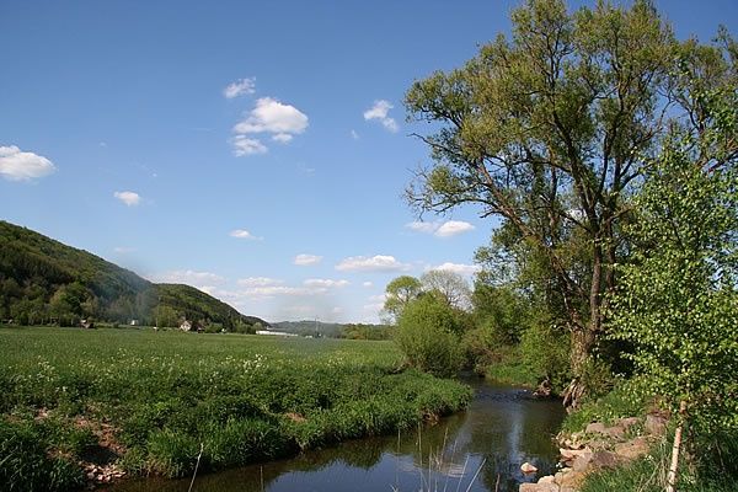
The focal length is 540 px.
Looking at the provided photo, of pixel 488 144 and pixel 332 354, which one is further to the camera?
pixel 332 354

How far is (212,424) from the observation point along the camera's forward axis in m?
15.1

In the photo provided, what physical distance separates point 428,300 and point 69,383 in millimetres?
46023

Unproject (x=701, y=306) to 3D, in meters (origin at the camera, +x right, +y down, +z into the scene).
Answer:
(4.39, 0.80, 7.17)

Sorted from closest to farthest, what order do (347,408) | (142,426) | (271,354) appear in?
(142,426)
(347,408)
(271,354)

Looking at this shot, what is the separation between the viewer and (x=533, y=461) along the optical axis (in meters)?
16.8

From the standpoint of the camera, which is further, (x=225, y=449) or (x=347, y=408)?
(x=347, y=408)

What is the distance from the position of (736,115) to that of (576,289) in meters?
16.7

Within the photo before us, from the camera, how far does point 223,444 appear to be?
14656mm

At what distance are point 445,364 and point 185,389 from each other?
2065 centimetres

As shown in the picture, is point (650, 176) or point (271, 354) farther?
point (271, 354)

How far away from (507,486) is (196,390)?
967 centimetres

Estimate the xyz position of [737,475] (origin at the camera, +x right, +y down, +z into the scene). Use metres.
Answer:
(5.54, 3.45, 8.16)

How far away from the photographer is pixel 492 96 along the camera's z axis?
69.3 ft

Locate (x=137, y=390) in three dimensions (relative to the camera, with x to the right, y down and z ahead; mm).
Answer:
(-6794, 4235, 15906)

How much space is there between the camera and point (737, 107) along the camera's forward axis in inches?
316

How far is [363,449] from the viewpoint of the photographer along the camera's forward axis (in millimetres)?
17922

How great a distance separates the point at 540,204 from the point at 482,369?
30.3 m

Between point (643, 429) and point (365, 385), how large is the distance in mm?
12389

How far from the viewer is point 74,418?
1375 centimetres

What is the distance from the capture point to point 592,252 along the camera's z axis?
24688 millimetres

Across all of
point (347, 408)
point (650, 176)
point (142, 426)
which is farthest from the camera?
point (347, 408)

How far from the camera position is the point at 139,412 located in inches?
576
